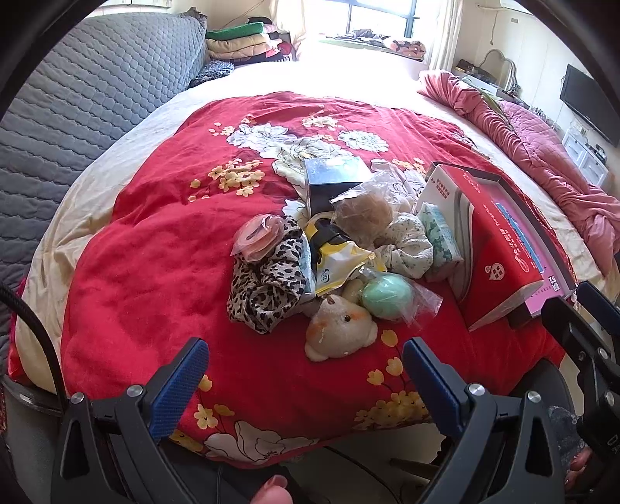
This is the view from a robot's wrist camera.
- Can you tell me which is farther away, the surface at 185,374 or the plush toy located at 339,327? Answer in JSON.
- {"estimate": "plush toy located at 339,327"}
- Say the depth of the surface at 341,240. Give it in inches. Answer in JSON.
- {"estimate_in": 8.1}
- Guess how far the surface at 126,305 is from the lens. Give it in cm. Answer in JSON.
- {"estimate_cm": 19.7}
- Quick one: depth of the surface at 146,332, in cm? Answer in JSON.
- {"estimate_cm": 18.8}
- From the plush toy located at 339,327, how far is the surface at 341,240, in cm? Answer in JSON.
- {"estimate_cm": 7.6}
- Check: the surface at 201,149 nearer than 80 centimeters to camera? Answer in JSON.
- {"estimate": true}
